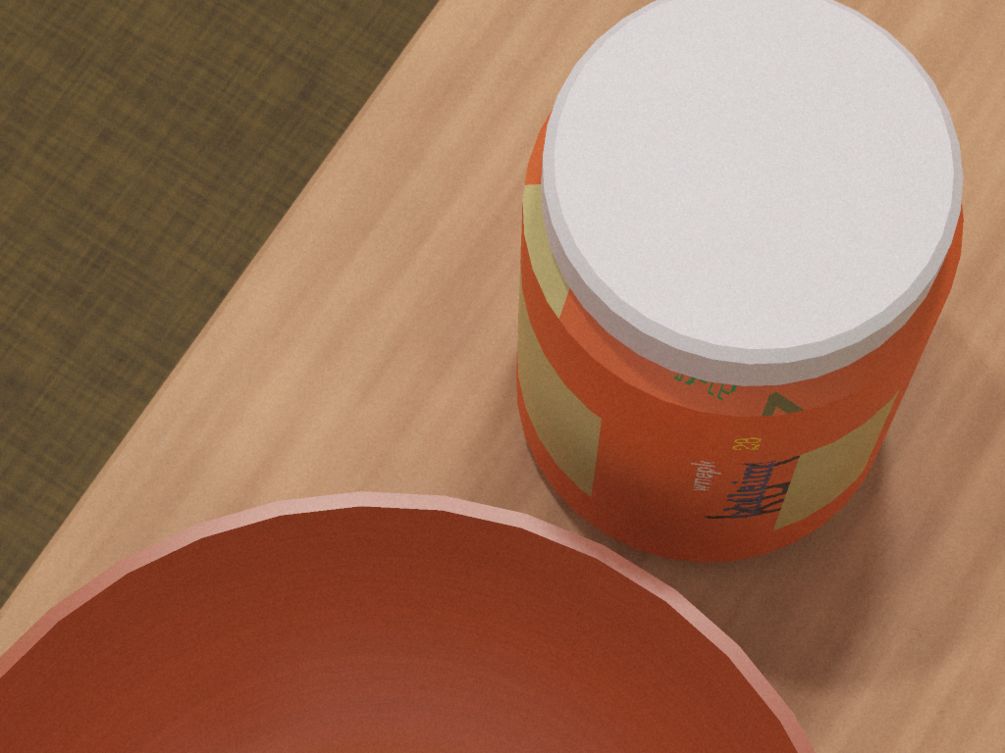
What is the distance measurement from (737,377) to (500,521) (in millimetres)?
68

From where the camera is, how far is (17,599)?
1.804 ft

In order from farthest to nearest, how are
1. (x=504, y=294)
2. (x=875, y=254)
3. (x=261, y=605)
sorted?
(x=504, y=294)
(x=261, y=605)
(x=875, y=254)

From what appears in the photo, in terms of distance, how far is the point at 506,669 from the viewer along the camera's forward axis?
0.522 meters

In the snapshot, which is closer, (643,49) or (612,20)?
(643,49)

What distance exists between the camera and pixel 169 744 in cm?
52.0

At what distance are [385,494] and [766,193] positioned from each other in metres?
0.099

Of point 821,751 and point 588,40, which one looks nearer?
point 821,751

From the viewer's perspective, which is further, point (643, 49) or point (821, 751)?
point (821, 751)

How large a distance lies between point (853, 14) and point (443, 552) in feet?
0.433

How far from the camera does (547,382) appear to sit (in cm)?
50.5

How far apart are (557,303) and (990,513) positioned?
13.8 cm

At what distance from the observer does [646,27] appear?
466 mm

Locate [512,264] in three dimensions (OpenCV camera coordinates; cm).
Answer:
(0.2, -2.5, 57.8)

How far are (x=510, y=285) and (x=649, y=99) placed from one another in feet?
0.397

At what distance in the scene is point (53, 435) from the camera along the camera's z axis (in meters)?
1.199

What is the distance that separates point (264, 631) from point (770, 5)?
6.32 inches

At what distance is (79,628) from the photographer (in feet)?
1.628

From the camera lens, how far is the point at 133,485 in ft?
1.834

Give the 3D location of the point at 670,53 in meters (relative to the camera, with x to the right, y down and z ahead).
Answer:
(0.030, -0.058, 0.465)

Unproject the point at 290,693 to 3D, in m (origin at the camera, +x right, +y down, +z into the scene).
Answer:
(-0.043, 0.065, 0.526)

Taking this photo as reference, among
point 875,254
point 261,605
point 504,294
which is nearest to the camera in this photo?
point 875,254

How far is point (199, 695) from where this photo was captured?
52.0 centimetres
